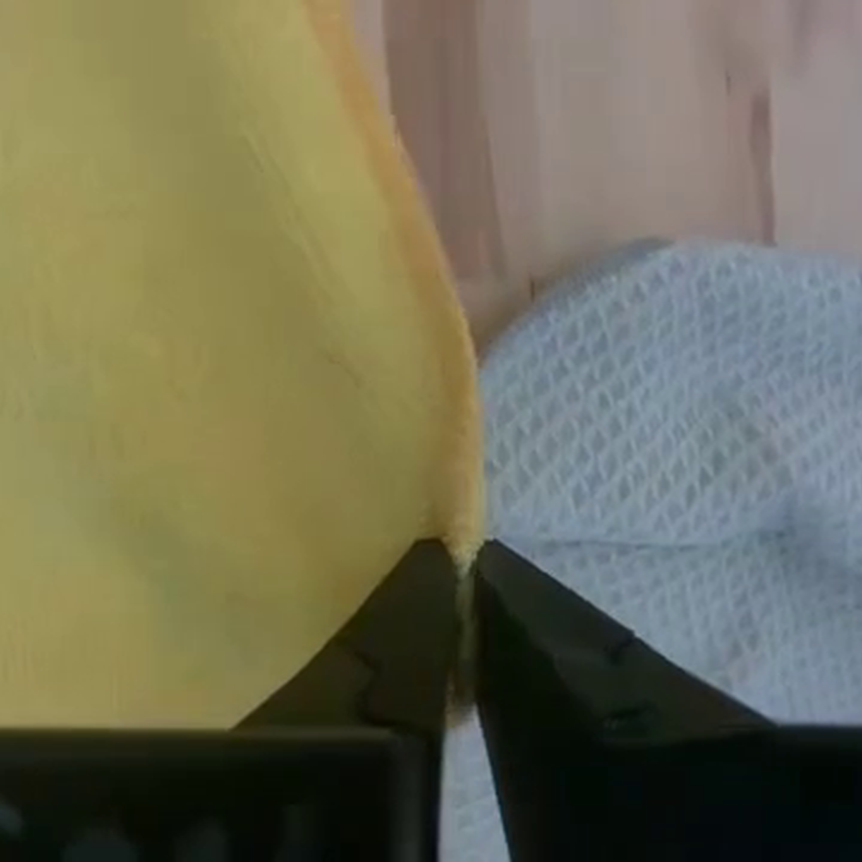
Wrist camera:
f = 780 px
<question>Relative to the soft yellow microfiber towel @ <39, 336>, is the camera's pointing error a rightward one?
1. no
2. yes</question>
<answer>2</answer>
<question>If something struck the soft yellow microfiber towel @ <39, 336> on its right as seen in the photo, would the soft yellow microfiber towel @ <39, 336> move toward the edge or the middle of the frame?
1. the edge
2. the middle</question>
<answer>1</answer>
